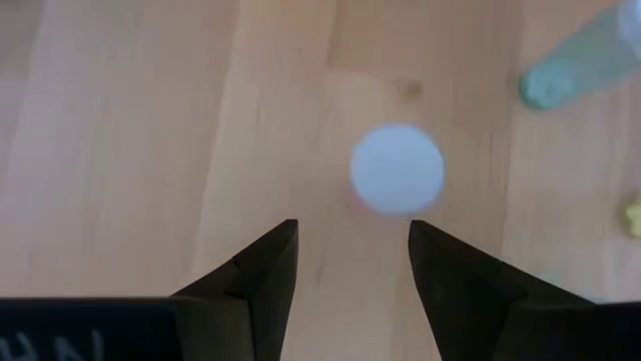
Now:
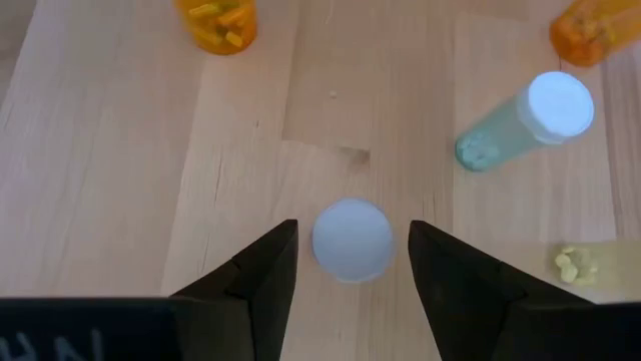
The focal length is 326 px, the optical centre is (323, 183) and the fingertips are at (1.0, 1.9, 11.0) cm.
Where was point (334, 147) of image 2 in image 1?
[382, 79]
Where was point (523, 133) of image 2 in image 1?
[618, 55]
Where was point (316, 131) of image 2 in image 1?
[364, 61]
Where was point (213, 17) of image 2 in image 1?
out of view
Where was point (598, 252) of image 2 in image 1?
out of view
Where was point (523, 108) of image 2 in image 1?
[627, 18]
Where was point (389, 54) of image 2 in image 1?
out of view
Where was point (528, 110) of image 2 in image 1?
[635, 20]
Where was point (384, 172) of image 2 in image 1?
[436, 108]
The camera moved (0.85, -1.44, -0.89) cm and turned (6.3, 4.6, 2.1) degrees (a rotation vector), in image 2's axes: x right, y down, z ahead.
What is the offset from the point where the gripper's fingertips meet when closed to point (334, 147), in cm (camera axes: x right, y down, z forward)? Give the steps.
In image 1: (382, 79)
Lens distortion: small
Corrected for the turn = (382, 79) rotated by (-6.3, -4.6, -2.1) degrees = (351, 117)
Parallax in y = 117 - 147 = -30 px
Pixels from centre = 117 - 183 = -66 px
Depth = (focal length * move down - pixels from centre * move ahead) / parallax = (326 * (-1.44) - (-66) * (-0.89)) / (-30) = (-469.44 - 58.74) / (-30) = -528.18 / (-30) = 17.6 cm
Right of the camera = (x - centre x) * depth / focal length = (334 - 323) * 17.6 / 326 = 0.6 cm
Down from the camera = (y - centre y) * depth / focal length = (147 - 183) * 17.6 / 326 = -1.9 cm
Offset = (right, down, depth) - fingertips = (0.6, -1.9, 17.6) - (1.0, 1.9, 11.0) = (-0.4, -3.8, 6.6) cm
Between the fingers? no
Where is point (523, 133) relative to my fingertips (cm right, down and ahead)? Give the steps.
In image 1: (618, 55)
Lens distortion: small
Corrected for the turn = (618, 55) rotated by (-6.3, -4.6, -2.1) degrees = (561, 92)
Parallax in y = 92 - 133 = -41 px
Pixels from centre = 92 - 183 = -91 px
Depth = (focal length * move down - pixels from centre * move ahead) / parallax = (326 * (-1.44) - (-91) * (-0.89)) / (-41) = (-469.44 - 80.99) / (-41) = -550.43 / (-41) = 13.4 cm
Right of the camera = (x - centre x) * depth / focal length = (523 - 323) * 13.4 / 326 = 8.2 cm
Down from the camera = (y - centre y) * depth / focal length = (133 - 183) * 13.4 / 326 = -2.1 cm
Offset = (right, down, depth) - fingertips = (8.2, -2.1, 13.4) - (1.0, 1.9, 11.0) = (7.2, -4.0, 2.4) cm
Between the fingers? no
